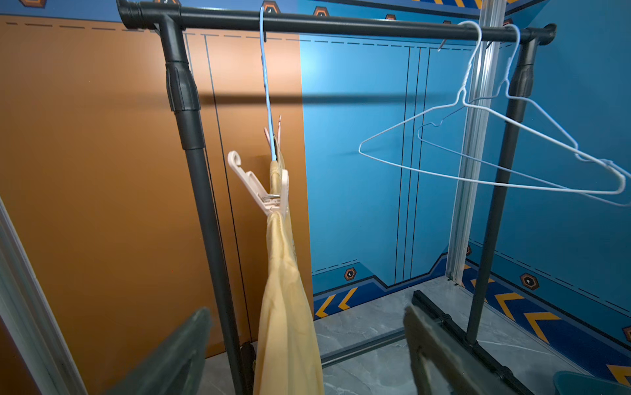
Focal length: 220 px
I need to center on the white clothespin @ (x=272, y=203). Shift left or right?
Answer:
left
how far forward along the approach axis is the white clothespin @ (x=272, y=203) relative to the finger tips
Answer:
9.5 centimeters
